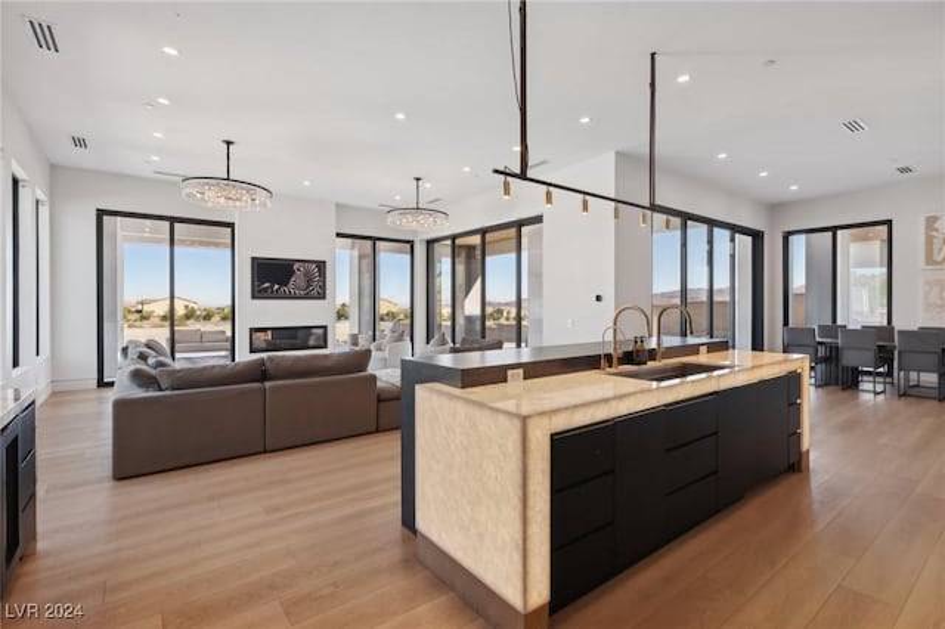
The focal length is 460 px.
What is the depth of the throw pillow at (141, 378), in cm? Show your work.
Opposite edges: (126, 379), (158, 379)
Physical size ≈ 26.5 cm
Size in the image = 158 - 126 = 32 px
Depth = focal length * physical size / size in the image = 460 * 26.5 / 32 = 380.9 cm
